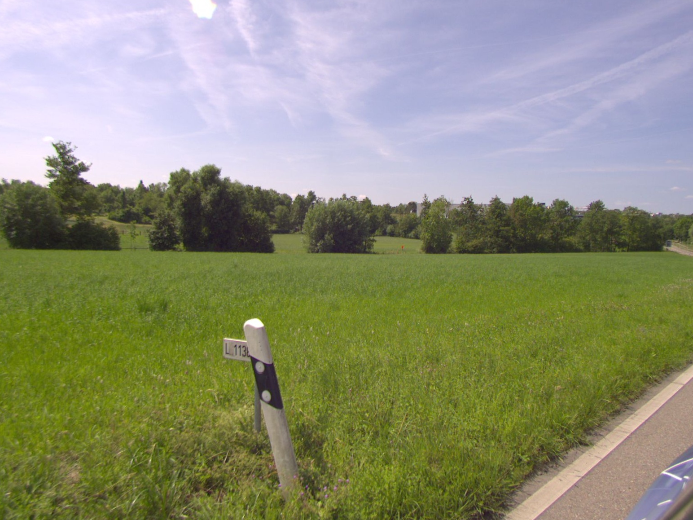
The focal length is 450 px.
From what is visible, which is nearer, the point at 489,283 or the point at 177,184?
the point at 489,283

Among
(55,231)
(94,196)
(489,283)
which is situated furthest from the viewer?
(94,196)

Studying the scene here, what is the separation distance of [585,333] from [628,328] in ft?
4.72

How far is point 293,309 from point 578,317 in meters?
5.81

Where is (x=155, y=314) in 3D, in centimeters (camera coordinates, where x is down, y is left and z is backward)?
(84, 306, -697)

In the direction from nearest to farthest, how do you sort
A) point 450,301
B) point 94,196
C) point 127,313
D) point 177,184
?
1. point 127,313
2. point 450,301
3. point 94,196
4. point 177,184

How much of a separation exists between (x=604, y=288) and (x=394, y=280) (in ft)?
25.7

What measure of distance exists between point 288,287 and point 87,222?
56330 millimetres

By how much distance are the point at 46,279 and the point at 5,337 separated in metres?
8.65

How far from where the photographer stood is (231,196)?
68.3 meters

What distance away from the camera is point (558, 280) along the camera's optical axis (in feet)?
60.3

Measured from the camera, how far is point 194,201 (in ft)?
220

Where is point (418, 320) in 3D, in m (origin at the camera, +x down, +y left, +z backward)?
(1.11, -1.36, -8.59)

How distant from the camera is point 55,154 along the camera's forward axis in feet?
187

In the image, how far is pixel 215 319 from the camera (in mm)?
7282

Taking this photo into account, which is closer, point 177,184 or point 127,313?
point 127,313

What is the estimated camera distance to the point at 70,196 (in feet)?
193

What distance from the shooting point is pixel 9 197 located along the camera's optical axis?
5242cm

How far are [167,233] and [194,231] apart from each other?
4.88m

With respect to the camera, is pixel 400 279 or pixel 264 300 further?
pixel 400 279

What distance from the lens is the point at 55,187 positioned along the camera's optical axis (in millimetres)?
54399

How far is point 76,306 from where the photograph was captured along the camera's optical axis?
7843 millimetres

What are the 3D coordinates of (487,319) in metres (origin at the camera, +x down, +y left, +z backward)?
(1.04, -2.53, -8.24)
